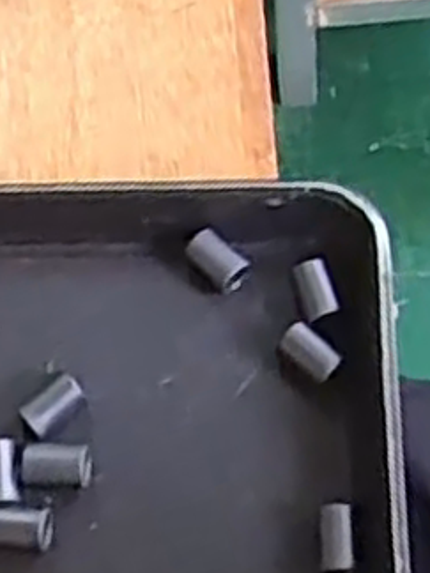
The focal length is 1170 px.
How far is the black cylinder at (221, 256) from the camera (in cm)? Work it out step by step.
Opposite edges: (188, 240), (241, 285)
Actual size: about 2.4 cm
Size in the image = sqrt((241 - 188)^2 + (285 - 240)^2) = 70 px
Depth = focal length * actual size / size in the image = 1170 * 2.4 / 70 = 40.1 cm
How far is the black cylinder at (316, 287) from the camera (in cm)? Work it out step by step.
Opposite edges: (306, 260), (323, 317)
Actual size: about 2.0 cm
Size in the image = sqrt((323 - 306)^2 + (317 - 260)^2) = 59 px
Depth = focal length * actual size / size in the image = 1170 * 2.0 / 59 = 39.7 cm
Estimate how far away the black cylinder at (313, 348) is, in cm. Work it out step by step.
Opposite edges: (284, 331), (333, 373)
Actual size: about 2.1 cm
Size in the image = sqrt((333 - 284)^2 + (373 - 331)^2) = 65 px
Depth = focal length * actual size / size in the image = 1170 * 2.1 / 65 = 37.8 cm
